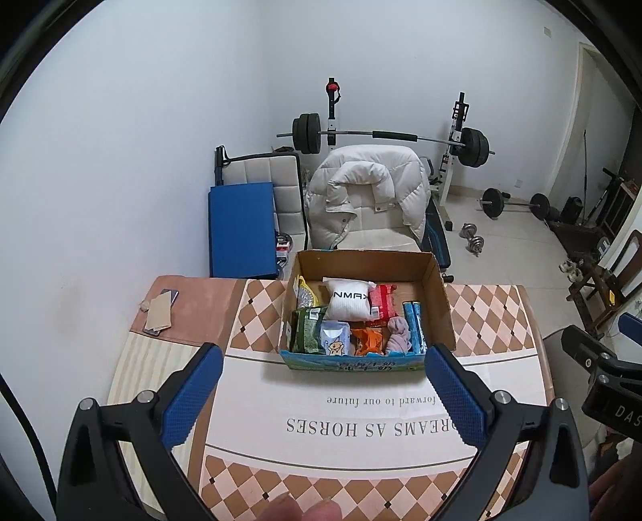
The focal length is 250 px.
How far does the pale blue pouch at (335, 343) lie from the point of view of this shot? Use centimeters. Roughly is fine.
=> It's 49 cm away.
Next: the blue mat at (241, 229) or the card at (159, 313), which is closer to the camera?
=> That's the card.
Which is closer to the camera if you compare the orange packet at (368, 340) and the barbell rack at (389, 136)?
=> The orange packet is closer.
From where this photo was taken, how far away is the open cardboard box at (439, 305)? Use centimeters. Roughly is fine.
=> About 48 cm.
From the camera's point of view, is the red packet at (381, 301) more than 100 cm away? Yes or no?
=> no
